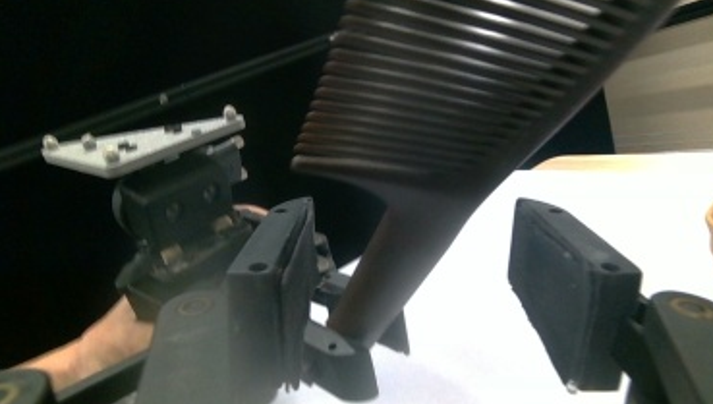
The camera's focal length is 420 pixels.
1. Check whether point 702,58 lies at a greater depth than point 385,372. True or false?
true
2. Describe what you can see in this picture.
A dark brown comb is held up by its handle in a black gripper, with a person's hand and arm behind it on the left. Two black gripper jaws are open in the foreground, and a light plate with small round markers sits on top of the other device. Below is a white surface, and the background on the left is very dark.
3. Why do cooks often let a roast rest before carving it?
Resting helps the meat keep more of its juices when it is cut.
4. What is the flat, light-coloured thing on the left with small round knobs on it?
A plate with round markers
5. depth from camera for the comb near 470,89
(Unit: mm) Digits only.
85
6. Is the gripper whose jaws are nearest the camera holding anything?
No, its jaws are open, and nothing appears to be held between them.
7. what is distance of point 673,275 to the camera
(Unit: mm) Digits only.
264
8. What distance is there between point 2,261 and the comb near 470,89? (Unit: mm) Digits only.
1148
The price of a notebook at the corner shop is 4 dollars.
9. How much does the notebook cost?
The notebook costs 4 dollars.
